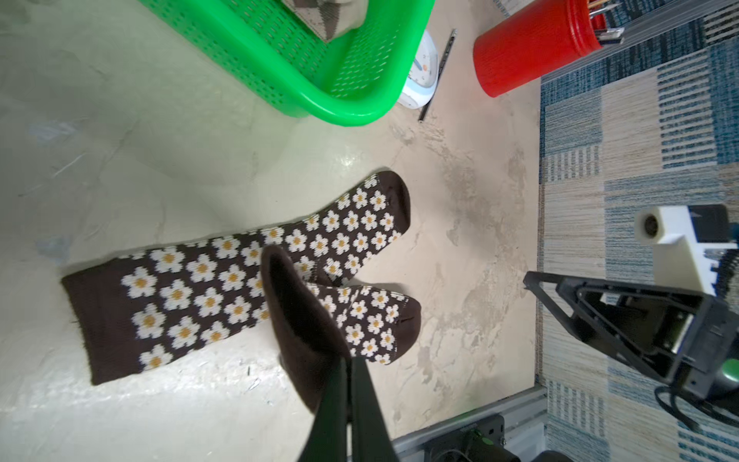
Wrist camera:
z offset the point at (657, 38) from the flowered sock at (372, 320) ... 23.6 cm
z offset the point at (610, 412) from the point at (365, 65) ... 25.2 cm
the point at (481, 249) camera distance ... 44.2 cm
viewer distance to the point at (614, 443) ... 48.4 cm
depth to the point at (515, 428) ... 47.7 cm
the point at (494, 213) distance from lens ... 47.4 cm
